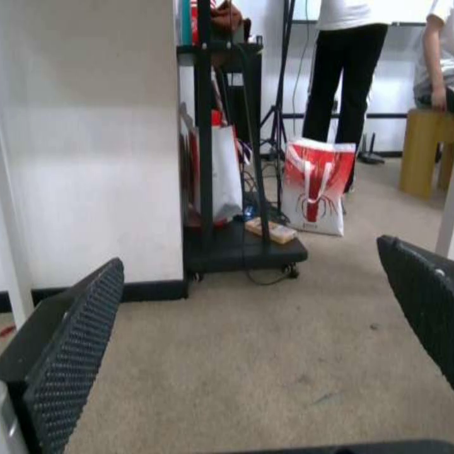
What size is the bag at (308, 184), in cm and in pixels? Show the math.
Actual size: about 25.3 cm
Endpoints: (283, 182), (344, 189)
Size in pixels = sqrt((344 - 283)^2 + (189 - 182)^2) = 61 px
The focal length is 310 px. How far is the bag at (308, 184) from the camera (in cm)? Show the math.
Depth = focal length * actual size / size in pixels = 310 * 25.3 / 61 = 128.6 cm
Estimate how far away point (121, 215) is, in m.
0.843
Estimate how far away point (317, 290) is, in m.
0.974
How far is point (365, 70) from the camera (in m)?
1.639
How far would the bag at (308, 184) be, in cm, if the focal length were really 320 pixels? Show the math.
Depth = focal length * actual size / size in pixels = 320 * 25.3 / 61 = 132.7 cm
